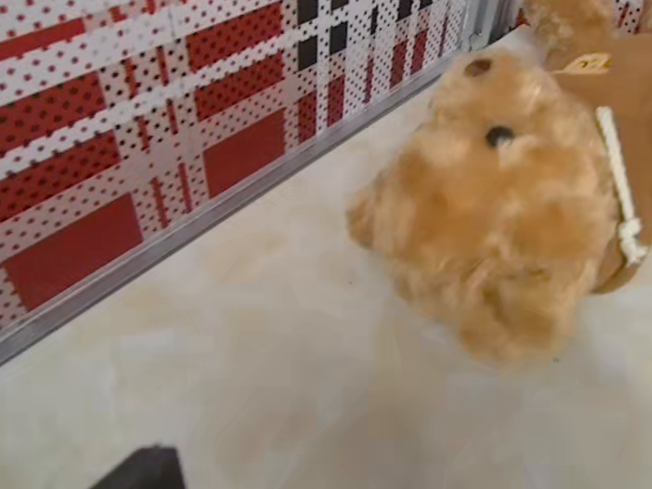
Input: The surface at [361, 120] — depth?
Output: 46.3 centimetres
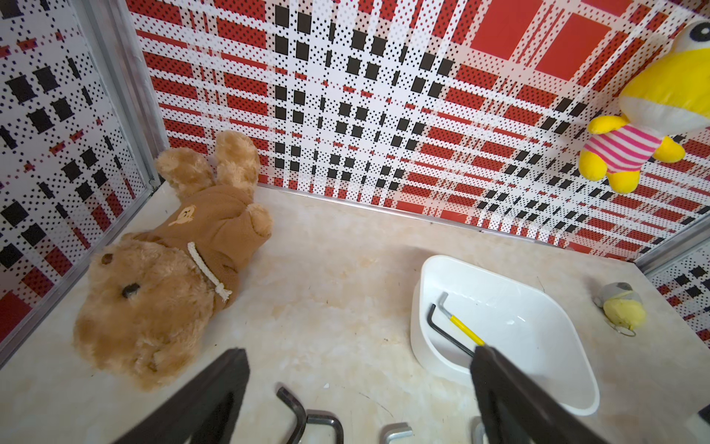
Input: The surface at [558, 294] — depth?
Output: 52.5 centimetres
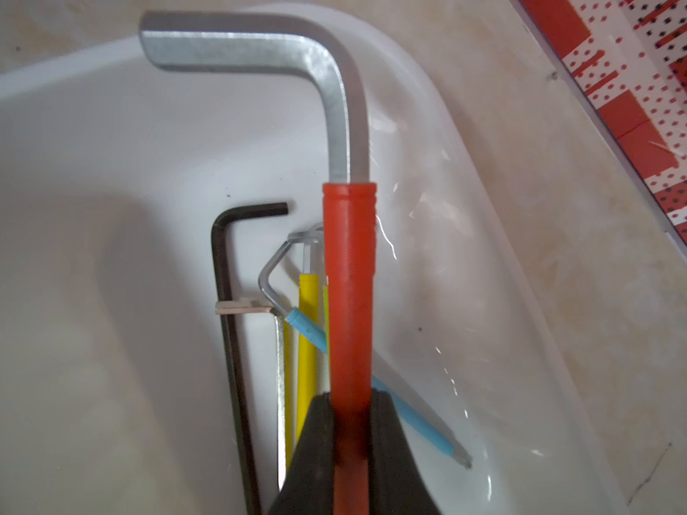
Input: The surface at [571, 134] — depth?
Output: 21.4 centimetres
